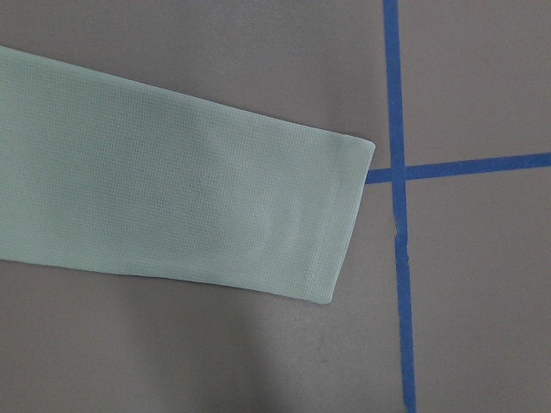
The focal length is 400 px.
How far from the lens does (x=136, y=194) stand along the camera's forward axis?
288 mm

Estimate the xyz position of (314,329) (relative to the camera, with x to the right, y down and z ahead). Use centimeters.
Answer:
(2.9, 9.6, 30.7)

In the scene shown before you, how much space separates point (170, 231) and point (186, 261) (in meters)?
0.025

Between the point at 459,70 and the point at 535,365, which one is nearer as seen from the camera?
the point at 459,70

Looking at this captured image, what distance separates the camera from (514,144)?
286 mm

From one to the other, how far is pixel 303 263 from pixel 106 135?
17.0cm

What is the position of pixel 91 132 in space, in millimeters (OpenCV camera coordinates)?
(-131, -52, 281)

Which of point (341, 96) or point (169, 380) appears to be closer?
point (341, 96)

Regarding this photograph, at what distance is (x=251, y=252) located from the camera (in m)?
0.295

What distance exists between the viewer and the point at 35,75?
0.904 ft

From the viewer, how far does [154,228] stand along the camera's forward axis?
0.958ft

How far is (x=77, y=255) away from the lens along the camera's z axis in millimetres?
294

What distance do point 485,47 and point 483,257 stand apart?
151 mm

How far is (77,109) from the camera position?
279 mm

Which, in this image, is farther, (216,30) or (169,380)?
(169,380)

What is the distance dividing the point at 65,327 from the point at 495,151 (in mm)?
345

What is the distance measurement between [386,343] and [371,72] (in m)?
0.203

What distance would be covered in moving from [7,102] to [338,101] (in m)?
0.233

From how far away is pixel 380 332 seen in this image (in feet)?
1.007

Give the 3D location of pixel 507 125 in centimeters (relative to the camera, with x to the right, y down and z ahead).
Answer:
(16.5, -5.7, 28.4)

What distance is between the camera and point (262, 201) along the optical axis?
0.290 m
